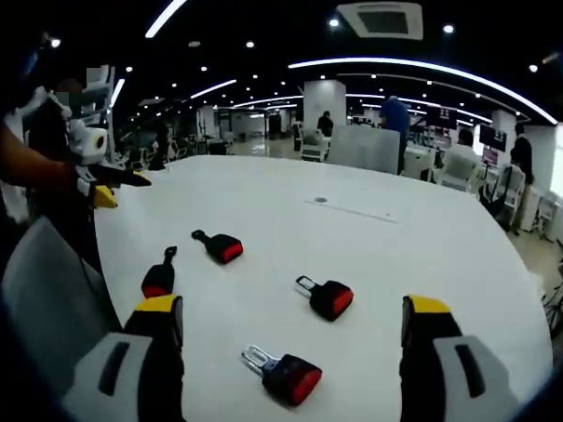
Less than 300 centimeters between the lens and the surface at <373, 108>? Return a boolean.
false
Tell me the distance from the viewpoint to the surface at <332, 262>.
34.5 centimeters
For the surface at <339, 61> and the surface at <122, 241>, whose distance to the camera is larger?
the surface at <339, 61>
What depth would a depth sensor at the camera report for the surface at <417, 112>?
443.5 centimeters
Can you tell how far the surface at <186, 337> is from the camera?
19.8 centimeters
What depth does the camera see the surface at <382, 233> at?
42.8 centimeters
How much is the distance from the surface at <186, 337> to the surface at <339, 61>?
505.2 centimeters
